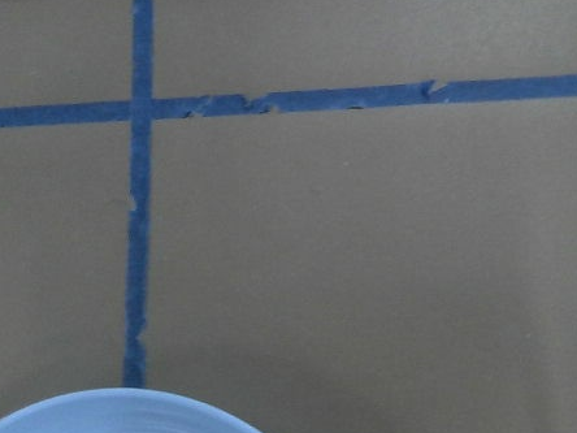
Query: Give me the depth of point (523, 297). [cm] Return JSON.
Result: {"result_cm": 25.9}
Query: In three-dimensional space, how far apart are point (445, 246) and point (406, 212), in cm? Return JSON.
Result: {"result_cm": 2.3}
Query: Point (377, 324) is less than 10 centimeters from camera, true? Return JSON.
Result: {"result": false}
